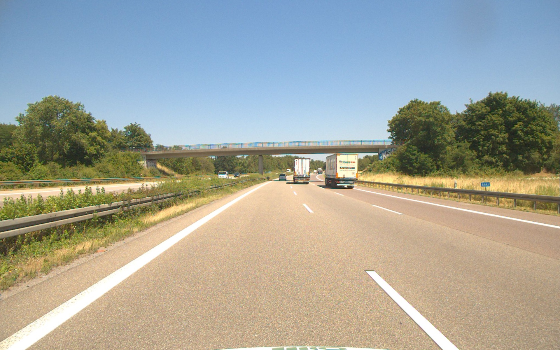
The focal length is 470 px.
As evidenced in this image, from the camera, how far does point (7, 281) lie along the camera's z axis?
659 cm

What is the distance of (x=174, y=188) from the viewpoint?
22.1 metres

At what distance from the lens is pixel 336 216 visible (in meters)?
17.3

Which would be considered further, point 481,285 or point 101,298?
point 481,285

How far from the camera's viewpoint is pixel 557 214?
19.6 meters

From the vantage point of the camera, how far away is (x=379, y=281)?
22.3 feet

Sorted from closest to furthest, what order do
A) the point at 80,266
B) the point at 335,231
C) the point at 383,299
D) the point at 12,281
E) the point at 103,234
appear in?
the point at 383,299, the point at 12,281, the point at 80,266, the point at 103,234, the point at 335,231

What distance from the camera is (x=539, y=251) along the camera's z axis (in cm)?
986

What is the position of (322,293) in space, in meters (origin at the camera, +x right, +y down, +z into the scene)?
(0.49, 1.50, 6.12)

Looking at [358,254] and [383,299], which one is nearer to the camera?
[383,299]

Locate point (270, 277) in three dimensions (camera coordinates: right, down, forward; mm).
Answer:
(-215, 1496, 7037)

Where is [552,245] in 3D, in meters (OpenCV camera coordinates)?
(6.13, 1.60, 10.76)

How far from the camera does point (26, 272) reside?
725 centimetres

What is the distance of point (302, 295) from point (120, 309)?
2192 mm

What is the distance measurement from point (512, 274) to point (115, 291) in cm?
598

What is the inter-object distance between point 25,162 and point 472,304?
51.9m

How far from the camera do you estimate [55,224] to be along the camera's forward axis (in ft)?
32.9

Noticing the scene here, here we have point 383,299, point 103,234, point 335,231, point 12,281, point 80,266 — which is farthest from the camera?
point 335,231

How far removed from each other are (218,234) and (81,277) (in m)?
5.11

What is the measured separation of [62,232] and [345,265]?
6804mm

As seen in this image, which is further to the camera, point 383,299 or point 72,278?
point 72,278

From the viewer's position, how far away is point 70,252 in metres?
8.70

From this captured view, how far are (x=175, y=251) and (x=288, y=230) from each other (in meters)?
4.20
